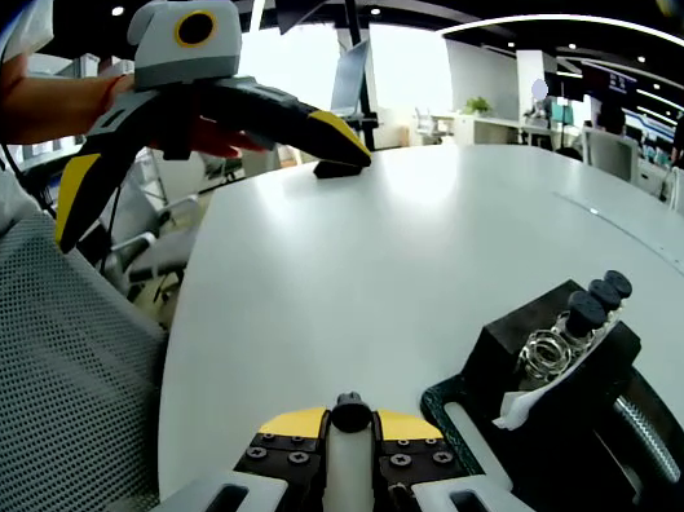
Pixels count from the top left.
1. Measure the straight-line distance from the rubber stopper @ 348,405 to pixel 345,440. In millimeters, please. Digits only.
19
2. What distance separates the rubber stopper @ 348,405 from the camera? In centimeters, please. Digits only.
11.2
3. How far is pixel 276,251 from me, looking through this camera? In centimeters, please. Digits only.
28.0
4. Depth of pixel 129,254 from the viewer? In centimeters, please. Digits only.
113.4
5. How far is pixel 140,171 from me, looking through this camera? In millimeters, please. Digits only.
2108
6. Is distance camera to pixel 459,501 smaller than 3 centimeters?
no
